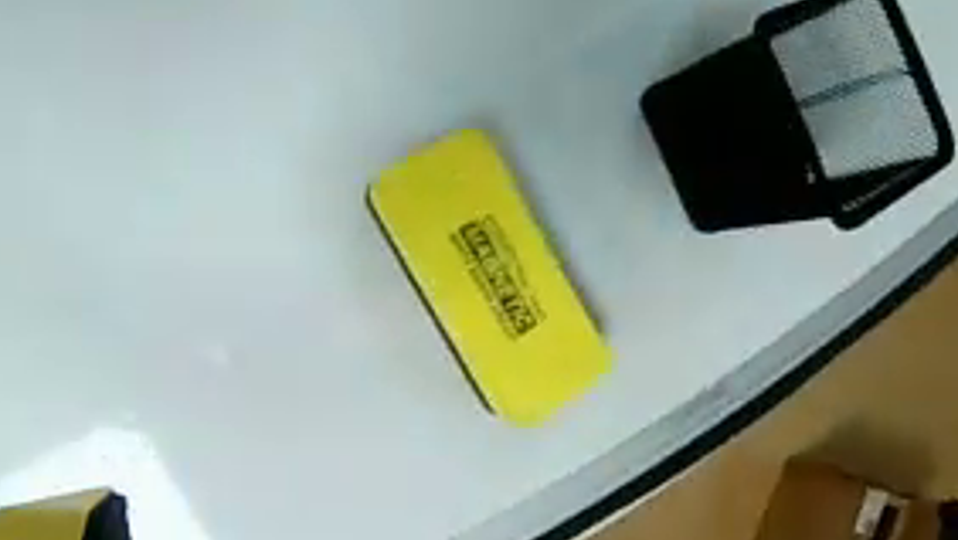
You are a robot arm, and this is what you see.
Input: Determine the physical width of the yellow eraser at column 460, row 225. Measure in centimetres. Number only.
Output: 4.9
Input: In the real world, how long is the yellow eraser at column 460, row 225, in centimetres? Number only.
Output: 10.9
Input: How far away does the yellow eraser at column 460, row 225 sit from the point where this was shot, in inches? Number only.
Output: 10.2
